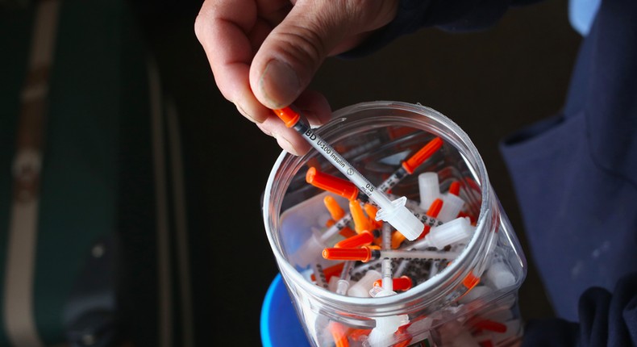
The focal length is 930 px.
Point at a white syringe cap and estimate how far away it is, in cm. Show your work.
Position in the image: (451, 232)
Edges: (426, 239), (472, 226)
Size in the image = √((472 − 426)² + (239 − 226)²) = 48 px
True size ≈ 2.6 cm
Distance = focal length × true size ÷ size in the image = 930 × 2.6 ÷ 48 = 50.4 cm
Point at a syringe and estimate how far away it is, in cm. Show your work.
Position in the image: (353, 175)
Edges: (279, 109), (419, 233)
Size in the image = √((419 − 279)² + (233 − 109)²) = 187 px
True size ≈ 10.0 cm
Distance = focal length × true size ÷ size in the image = 930 × 10.0 ÷ 187 = 49.7 cm
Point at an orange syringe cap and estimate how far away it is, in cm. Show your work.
Position in the image: (331, 183)
Edges: (306, 173), (357, 194)
Size in the image = √((357 − 306)² + (194 − 173)²) = 55 px
True size ≈ 3.1 cm
Distance = focal length × true size ÷ size in the image = 930 × 3.1 ÷ 55 = 52.4 cm
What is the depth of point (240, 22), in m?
0.537
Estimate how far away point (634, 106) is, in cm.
57.5
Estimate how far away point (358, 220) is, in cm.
51.8
